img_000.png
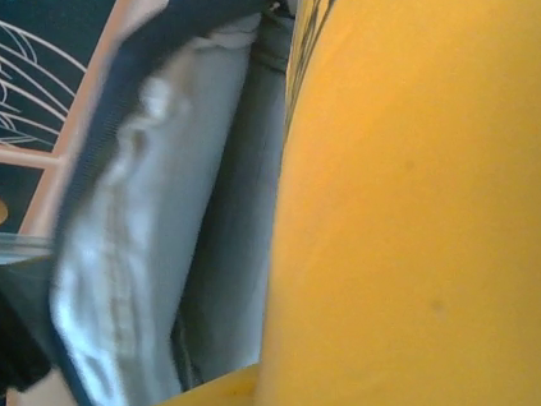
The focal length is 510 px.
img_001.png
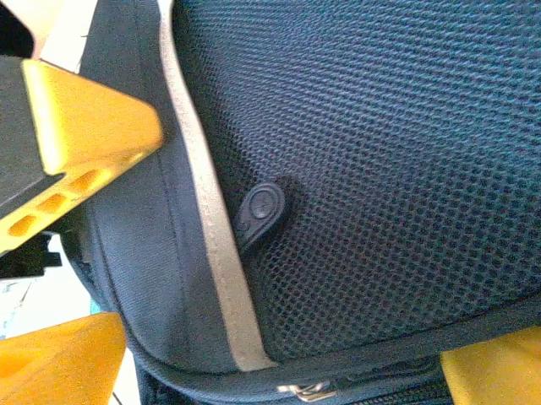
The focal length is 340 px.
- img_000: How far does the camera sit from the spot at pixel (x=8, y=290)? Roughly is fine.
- 0.26 m
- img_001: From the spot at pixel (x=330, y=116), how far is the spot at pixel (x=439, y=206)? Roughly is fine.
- 0.04 m
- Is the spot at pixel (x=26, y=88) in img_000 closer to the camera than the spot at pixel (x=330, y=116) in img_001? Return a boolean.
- false
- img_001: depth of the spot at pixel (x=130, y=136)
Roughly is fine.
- 0.11 m
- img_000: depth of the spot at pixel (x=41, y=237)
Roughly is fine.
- 0.92 m
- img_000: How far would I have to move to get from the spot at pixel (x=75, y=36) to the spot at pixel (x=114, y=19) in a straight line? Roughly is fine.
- 0.05 m
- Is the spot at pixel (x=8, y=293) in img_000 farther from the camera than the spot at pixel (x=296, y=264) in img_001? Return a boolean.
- true
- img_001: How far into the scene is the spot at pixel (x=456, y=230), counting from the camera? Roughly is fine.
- 0.07 m
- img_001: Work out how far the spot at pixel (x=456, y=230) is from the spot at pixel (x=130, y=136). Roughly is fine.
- 0.10 m
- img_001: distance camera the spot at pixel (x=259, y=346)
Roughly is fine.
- 0.09 m
